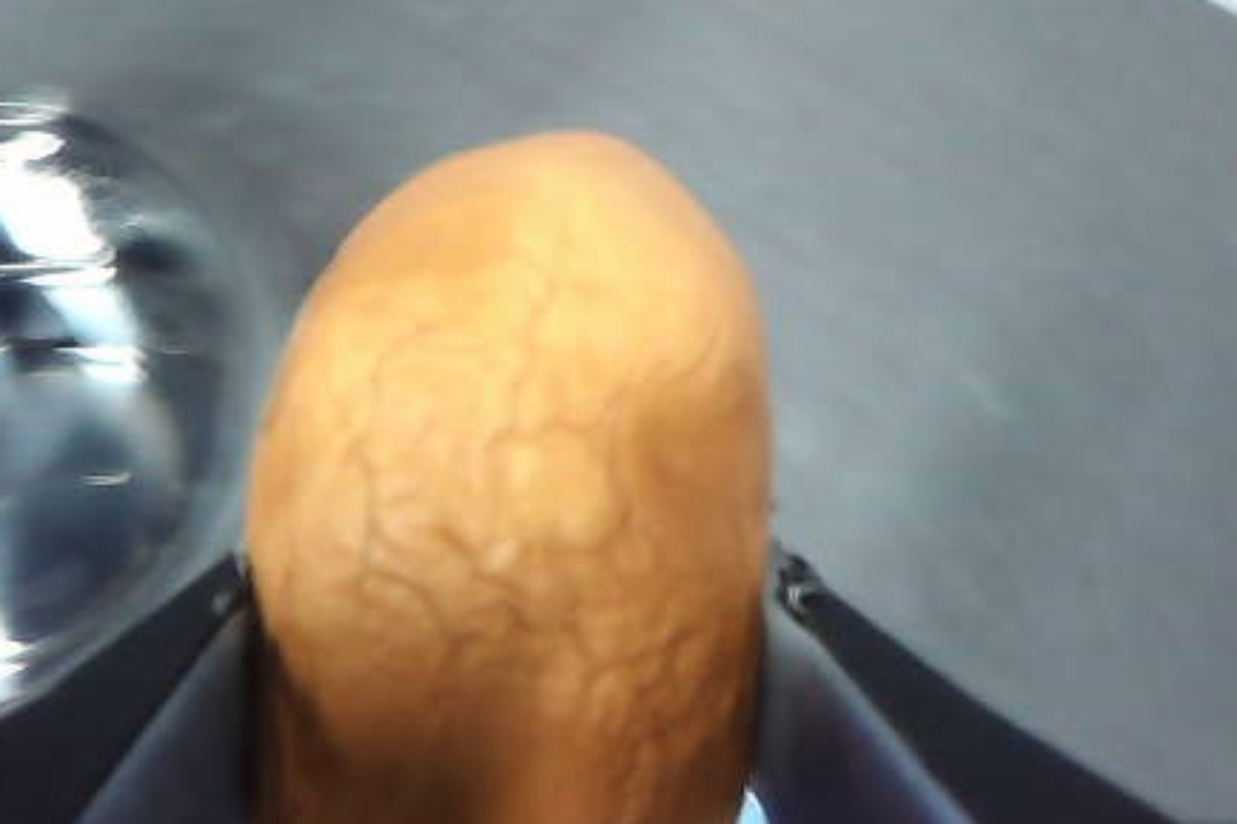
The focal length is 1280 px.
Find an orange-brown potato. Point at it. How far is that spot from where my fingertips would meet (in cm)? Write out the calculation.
Where the fingertips would meet: pixel (506, 580), depth ≈ 13.4 cm
Orange-brown potato: pixel (505, 534), depth ≈ 10.3 cm
Forward = object depth - fingertip depth = 10.3 - 13.4 = -3.1 cm
Right of the fingertips ≈ 0.0 cm
Down from the fingertips ≈ -1.0 cm
Total distance = sqrt(forward^2 + right^2 + down^2) = sqrt((-3.1)^2 + 0.0^2 + (-1.0)^2) = 3.3 cm
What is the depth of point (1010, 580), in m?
0.529
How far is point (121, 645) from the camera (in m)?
0.104
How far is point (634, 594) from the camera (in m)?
0.105
